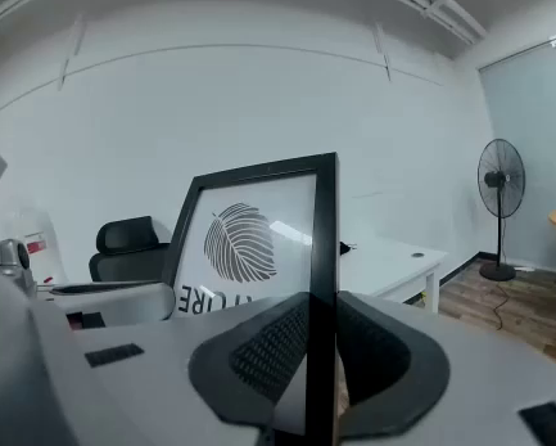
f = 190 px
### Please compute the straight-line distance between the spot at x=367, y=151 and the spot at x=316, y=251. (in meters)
1.379 meters

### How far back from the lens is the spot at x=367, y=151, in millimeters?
1233 millimeters

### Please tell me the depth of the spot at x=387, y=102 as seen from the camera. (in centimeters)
121.5 centimeters

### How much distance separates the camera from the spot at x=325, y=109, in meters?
1.142 meters

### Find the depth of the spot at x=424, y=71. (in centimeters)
125.1 centimeters

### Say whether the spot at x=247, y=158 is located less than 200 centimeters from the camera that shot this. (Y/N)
Y

